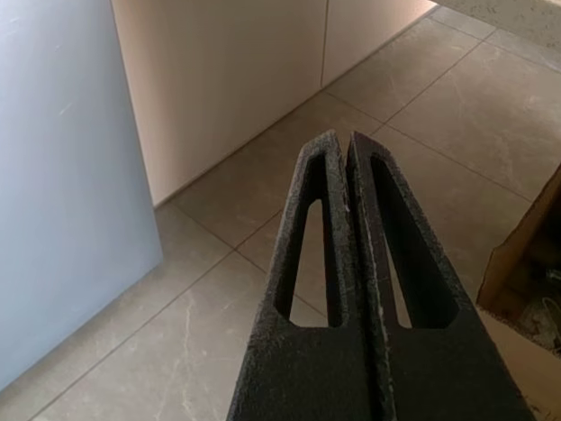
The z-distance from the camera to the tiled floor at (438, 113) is 1.73 metres.
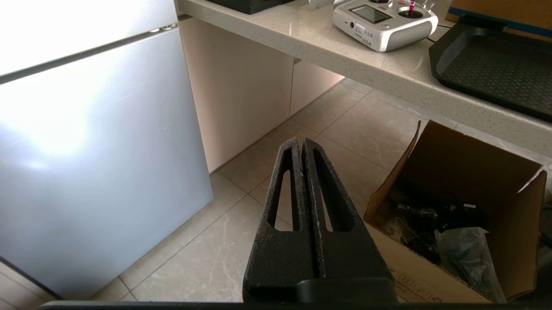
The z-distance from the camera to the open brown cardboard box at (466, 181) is 1.26 metres.
